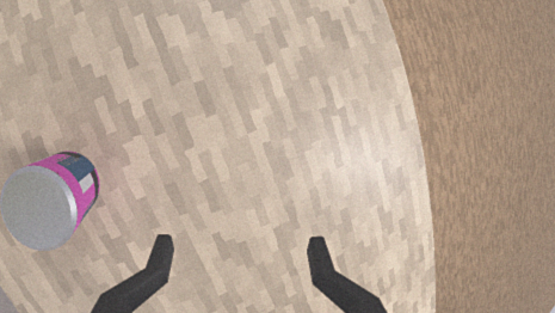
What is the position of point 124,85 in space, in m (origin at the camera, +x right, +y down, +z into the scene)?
(-0.164, -0.080, 0.303)

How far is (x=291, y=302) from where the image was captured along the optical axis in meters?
0.416

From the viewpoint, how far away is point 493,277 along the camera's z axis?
1997mm

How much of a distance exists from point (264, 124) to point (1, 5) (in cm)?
36.1

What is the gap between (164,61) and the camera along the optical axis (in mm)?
315

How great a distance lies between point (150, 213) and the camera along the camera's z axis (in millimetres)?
330

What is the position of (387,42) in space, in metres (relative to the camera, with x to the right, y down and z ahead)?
(0.162, -0.167, 0.416)

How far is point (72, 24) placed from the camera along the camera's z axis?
270 mm

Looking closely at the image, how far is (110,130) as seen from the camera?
0.303 m

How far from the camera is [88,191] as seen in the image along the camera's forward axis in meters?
0.251

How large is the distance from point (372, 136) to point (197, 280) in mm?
305

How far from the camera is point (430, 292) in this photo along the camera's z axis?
536 mm

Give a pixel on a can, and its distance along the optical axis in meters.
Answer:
[49,200], 0.194 meters

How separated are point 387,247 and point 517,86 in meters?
2.154
